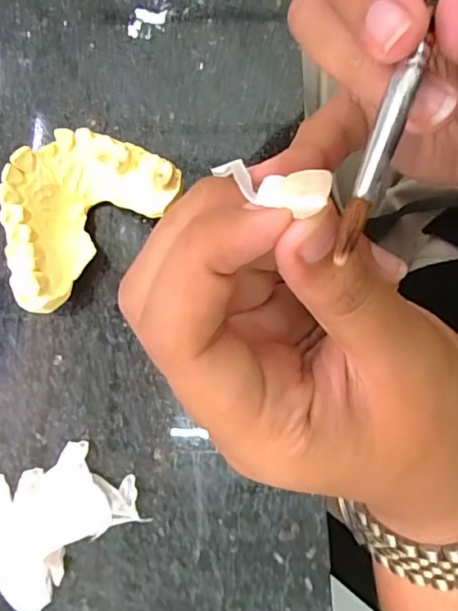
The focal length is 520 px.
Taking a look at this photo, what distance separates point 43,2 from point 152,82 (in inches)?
2.56

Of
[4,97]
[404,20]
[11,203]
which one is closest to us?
[404,20]

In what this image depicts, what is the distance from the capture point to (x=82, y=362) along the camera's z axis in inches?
7.73

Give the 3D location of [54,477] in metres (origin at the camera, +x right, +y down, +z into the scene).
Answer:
(-0.060, 0.056, 0.190)

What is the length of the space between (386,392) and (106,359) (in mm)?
104

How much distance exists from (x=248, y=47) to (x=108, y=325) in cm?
12.9

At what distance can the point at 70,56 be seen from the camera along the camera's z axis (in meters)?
0.20

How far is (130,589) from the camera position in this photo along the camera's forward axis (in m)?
0.19

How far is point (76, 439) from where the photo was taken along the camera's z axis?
19.4 centimetres

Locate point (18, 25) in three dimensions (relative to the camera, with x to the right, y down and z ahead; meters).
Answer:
(-0.093, -0.123, 0.204)

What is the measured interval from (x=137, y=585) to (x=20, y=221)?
127 mm

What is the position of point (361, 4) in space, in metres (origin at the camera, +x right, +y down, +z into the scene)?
(0.028, -0.063, 0.100)

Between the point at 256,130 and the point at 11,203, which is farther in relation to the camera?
the point at 256,130

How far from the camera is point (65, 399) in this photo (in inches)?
7.69

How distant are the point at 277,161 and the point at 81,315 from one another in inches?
4.28

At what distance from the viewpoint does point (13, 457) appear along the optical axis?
19.4 cm

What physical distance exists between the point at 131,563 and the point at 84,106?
0.17 metres

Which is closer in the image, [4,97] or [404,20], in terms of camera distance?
[404,20]

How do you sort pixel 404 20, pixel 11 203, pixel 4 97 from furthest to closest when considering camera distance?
pixel 4 97 → pixel 11 203 → pixel 404 20

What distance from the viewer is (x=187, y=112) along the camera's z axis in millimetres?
204

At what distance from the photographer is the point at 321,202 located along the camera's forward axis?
93mm

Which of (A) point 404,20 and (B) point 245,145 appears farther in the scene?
(B) point 245,145

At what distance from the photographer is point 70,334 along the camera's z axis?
19.7cm
